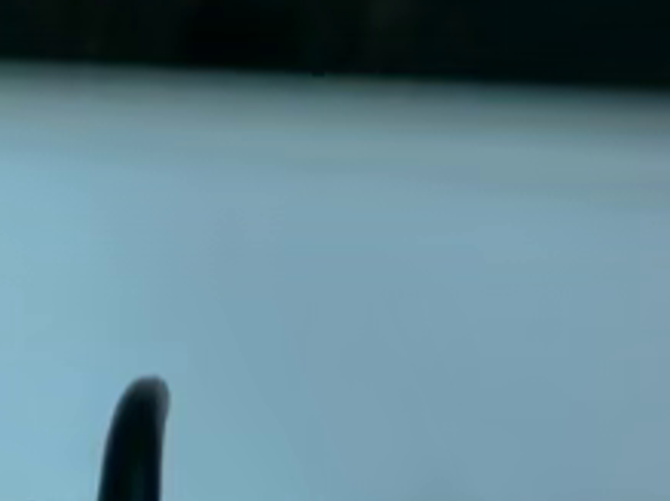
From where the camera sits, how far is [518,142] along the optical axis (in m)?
0.507

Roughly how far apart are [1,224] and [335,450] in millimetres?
239

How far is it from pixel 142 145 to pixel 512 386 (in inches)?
9.15

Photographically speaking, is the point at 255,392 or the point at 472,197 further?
the point at 255,392

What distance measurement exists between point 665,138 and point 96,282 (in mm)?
305

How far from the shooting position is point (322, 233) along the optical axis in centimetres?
54.0

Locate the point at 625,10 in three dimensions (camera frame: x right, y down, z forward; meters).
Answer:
(0.137, -0.118, 0.538)

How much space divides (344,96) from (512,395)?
17.9cm

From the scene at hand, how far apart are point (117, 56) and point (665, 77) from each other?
0.959 feet

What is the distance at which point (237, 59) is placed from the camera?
0.578 metres

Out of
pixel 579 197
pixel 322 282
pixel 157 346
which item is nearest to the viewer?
pixel 579 197

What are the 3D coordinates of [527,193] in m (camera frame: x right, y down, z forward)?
(0.088, -0.027, 0.513)

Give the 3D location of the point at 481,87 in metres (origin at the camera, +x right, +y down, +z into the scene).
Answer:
(0.072, -0.084, 0.549)

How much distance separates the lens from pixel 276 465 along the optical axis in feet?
1.986

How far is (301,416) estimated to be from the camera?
58.7cm

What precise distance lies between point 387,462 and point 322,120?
7.91 inches

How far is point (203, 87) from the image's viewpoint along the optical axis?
0.562 metres

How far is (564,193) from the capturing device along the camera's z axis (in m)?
0.510

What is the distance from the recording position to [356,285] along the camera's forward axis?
1.798ft

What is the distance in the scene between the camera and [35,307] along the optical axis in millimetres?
599

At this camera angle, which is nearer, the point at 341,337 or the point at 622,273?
the point at 622,273

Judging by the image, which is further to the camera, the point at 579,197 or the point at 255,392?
the point at 255,392

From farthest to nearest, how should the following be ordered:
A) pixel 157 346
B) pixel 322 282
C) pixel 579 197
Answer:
pixel 157 346
pixel 322 282
pixel 579 197
